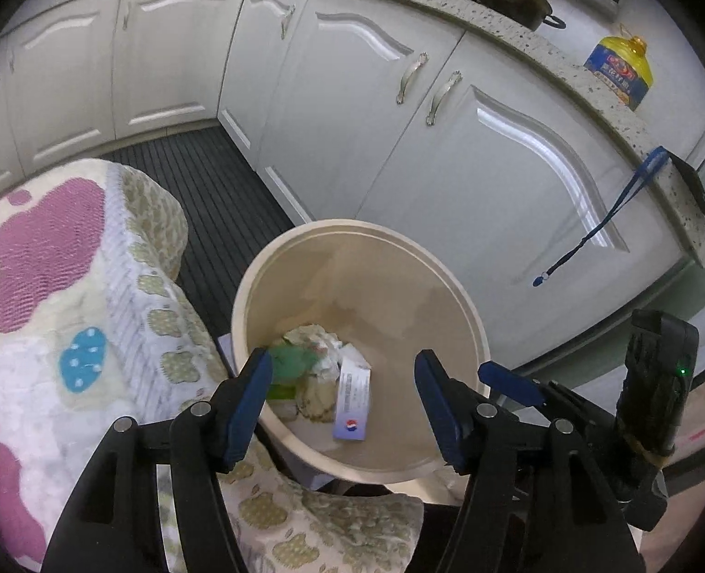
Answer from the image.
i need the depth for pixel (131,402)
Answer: 9.2 centimetres.
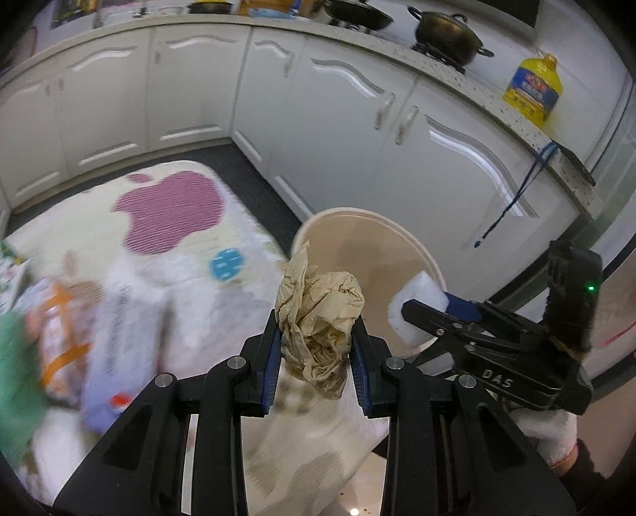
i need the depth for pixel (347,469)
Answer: 13.1 centimetres.
